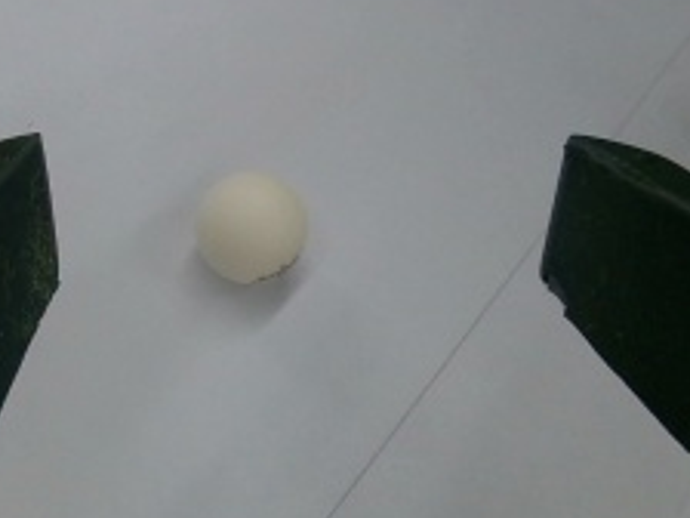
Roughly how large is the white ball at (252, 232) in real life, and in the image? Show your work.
True span ≈ 3.7 cm
Edges: (252, 174), (252, 282)
Span in pixels = 282 − 174 = 108 px
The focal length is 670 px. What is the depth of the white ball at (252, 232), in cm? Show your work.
Depth = focal length × true span ÷ span in pixels = 670 × 3.7 ÷ 108 = 23.0 cm
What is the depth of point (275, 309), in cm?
24.7
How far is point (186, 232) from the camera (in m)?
0.259
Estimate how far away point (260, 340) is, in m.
0.239
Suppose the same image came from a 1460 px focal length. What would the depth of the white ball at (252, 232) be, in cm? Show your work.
Depth = focal length × true span ÷ span in pixels = 1460 × 3.7 ÷ 108 = 50.0 cm
